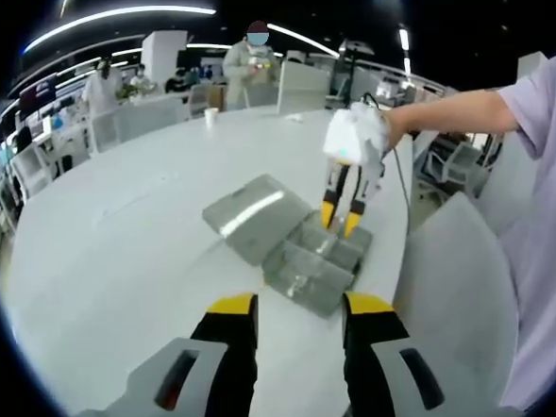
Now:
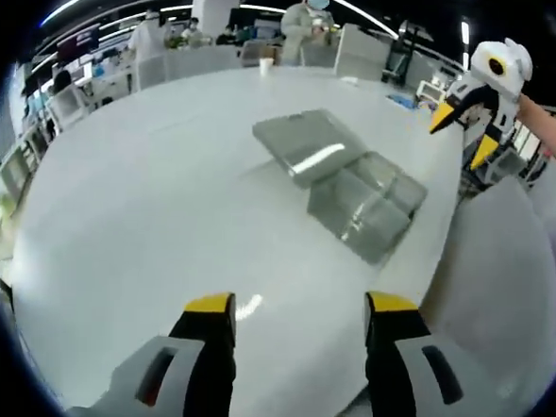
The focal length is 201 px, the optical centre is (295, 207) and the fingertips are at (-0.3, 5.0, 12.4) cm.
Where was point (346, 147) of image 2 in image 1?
[288, 214]
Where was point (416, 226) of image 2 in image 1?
[366, 273]
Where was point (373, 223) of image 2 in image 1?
[322, 285]
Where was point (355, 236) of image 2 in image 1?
[309, 298]
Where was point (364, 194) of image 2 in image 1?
[310, 262]
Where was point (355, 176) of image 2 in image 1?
[298, 246]
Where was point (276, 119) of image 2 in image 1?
[222, 199]
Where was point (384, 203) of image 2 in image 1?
[328, 267]
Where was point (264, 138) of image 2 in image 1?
[213, 222]
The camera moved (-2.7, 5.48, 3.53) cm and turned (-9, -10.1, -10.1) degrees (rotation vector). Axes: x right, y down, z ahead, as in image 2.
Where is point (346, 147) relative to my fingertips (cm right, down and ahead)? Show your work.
Same point in image 1: (288, 214)
Lens distortion: too large to triangulate
Depth ~ 30.1 cm
Right of the camera ~ 8.1 cm
Down from the camera ~ -9.6 cm
From the fingertips = (right, down, depth) - fingertips = (8.1, -9.6, 30.1) - (-0.3, 5.0, 12.4) = (8.4, -14.6, 17.7) cm
Would the fingertips close on that exact spot? no
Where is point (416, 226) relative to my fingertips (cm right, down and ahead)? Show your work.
Same point in image 1: (366, 273)
Lens distortion: too large to triangulate
Depth ~ 27.6 cm
Right of the camera ~ 19.2 cm
Down from the camera ~ 3.0 cm
From the fingertips = (right, down, depth) - fingertips = (19.2, 3.0, 27.6) - (-0.3, 5.0, 12.4) = (19.5, -2.0, 15.2) cm
Would the fingertips close on that exact spot? no
